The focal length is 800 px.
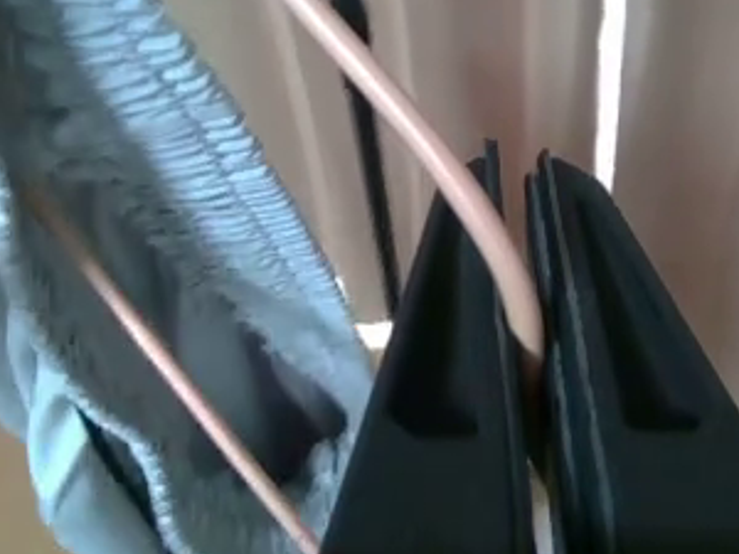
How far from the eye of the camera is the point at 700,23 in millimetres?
589

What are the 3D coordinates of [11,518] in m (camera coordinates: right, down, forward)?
(-0.539, 0.364, 1.304)

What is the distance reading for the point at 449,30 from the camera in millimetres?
706

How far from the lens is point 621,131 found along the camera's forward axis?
2.353 ft

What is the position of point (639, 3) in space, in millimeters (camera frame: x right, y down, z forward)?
(216, -219, 608)

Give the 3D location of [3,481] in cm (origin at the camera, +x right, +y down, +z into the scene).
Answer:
(-56.9, 31.8, 134.5)

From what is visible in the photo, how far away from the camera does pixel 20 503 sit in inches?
52.22

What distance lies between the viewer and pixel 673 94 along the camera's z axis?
2.138 feet

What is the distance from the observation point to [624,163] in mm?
745

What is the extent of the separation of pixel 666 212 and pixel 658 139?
0.10m

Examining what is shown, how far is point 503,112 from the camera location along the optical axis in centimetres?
76.5

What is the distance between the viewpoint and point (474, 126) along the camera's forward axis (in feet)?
2.67

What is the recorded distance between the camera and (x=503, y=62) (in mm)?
711
